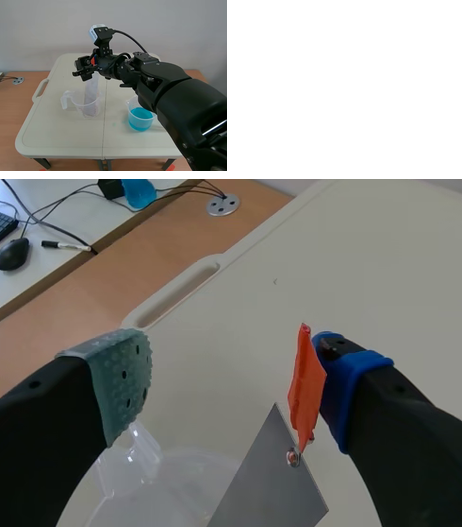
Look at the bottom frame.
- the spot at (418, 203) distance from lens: 14 in
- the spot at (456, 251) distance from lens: 13 in
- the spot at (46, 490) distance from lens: 4 in
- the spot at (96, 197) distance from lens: 37 in
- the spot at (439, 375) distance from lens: 10 in
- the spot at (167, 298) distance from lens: 15 in
